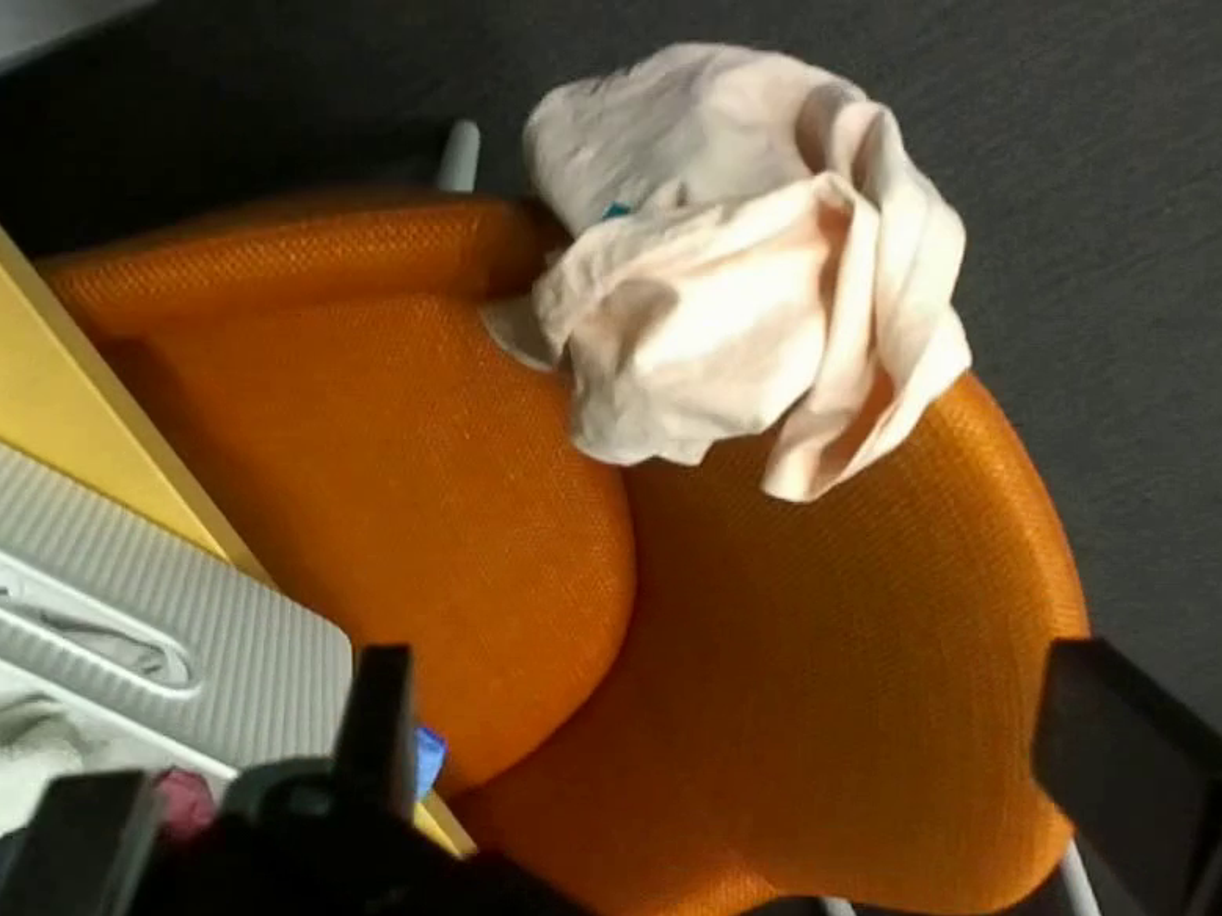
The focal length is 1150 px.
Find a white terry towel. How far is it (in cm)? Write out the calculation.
Location: (747, 292)
Edge pixels: (577, 237), (953, 309)
Size in the image = √((953 - 577)² + (309 - 237)²) = 383 px
True size ≈ 15.7 cm
Distance from the camera = focal length · true size / size in the image = 1150 · 15.7 / 383 = 47.1 cm
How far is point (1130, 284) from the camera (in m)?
1.398
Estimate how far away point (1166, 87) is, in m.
1.283
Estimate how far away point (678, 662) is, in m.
0.936
